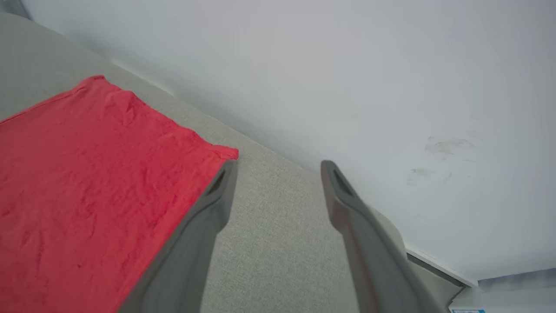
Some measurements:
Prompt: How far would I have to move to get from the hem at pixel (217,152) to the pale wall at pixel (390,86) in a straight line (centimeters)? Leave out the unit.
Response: 35.6

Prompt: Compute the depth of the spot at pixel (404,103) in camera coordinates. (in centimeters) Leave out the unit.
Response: 42.2

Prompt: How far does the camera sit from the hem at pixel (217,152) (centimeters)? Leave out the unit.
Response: 37.5

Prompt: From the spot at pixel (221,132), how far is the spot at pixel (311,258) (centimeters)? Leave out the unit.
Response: 27.3

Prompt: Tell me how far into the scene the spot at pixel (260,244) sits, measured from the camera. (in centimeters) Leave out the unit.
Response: 30.5

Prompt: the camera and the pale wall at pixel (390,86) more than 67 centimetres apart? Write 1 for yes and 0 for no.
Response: 0

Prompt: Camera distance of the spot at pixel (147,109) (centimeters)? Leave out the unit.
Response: 38.5

